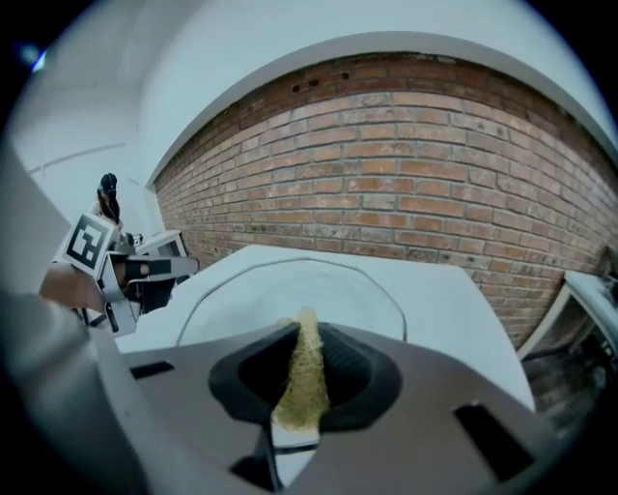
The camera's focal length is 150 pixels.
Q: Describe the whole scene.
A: A gripper with dark fingers holds a yellowish, porous, sponge-like piece over a white table with a large rounded outline on it. Another device with a patterned square tag is on the left. A red brick wall fills much of the background, with white surfaces above and beside it.
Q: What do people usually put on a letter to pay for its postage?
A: A stamp
Q: Depth to the spot at (404, 333), please. I need it in mm.
A: Approximately 198 mm
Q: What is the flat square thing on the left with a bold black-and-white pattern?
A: It is a printed visual marker, the kind used for tracking.
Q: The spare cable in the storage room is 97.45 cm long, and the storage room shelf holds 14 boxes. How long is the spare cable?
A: 97.45 cm
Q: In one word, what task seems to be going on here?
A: Wiping
Q: Distance from camera: which is greater, the spot at (195, 216) or the spot at (282, 310)?
A: The spot at (195, 216)
Q: Depth reading at the spot at (369, 194)? I need it in mm.
A: Approximately 461 mm
Q: What's the depth to the yellowish sponge at (304, 372)? I need it in mm.
A: Approximately 80 mm
